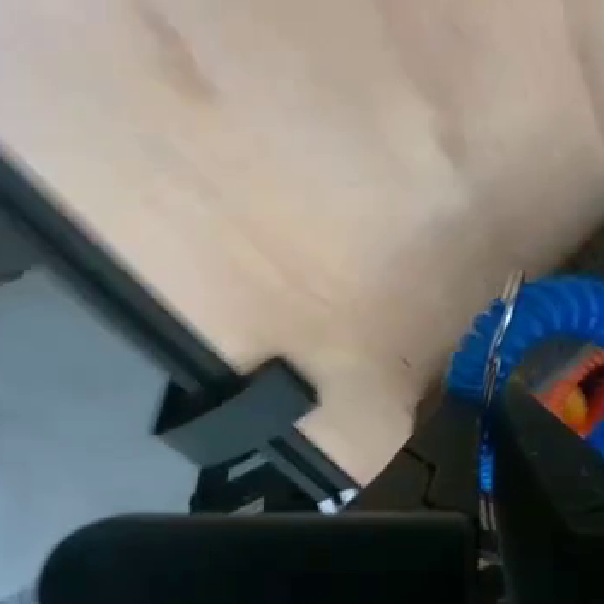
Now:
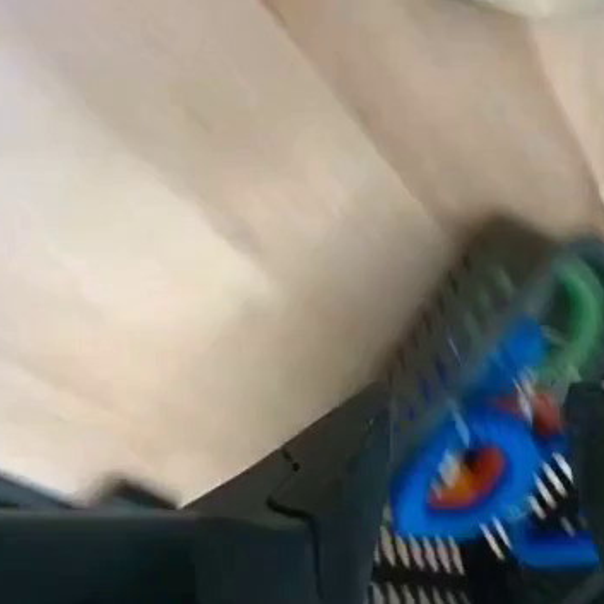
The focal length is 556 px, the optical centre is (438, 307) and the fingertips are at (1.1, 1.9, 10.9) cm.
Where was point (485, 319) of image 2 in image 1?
out of view
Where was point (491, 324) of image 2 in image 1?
out of view
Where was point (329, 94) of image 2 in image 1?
[563, 34]
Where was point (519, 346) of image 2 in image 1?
out of view
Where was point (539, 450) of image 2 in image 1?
out of view
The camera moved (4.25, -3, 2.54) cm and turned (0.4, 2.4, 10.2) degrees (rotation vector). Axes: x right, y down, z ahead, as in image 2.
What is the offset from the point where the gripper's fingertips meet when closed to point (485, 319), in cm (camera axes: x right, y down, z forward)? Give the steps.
In image 1: out of view, so can't triangulate
Estimated depth: about 14.1 cm
Right of the camera = (x - centre x) * depth / focal length = (485 - 438) * 14.1 / 556 = 1.2 cm
Down from the camera = (y - centre y) * depth / focal length = (319 - 307) * 14.1 / 556 = 0.3 cm
From the fingertips = (right, down, depth) - fingertips = (1.2, 0.3, 14.1) - (1.1, 1.9, 10.9) = (0.1, -1.6, 3.2) cm
Between the fingers? no
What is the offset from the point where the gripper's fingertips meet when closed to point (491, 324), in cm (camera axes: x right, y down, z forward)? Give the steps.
In image 1: out of view, so can't triangulate
Estimated depth: about 13.7 cm
Right of the camera = (x - centre x) * depth / focal length = (491 - 438) * 13.7 / 556 = 1.3 cm
Down from the camera = (y - centre y) * depth / focal length = (324 - 307) * 13.7 / 556 = 0.4 cm
From the fingertips = (right, down, depth) - fingertips = (1.3, 0.4, 13.7) - (1.1, 1.9, 10.9) = (0.2, -1.5, 2.8) cm
Between the fingers? no
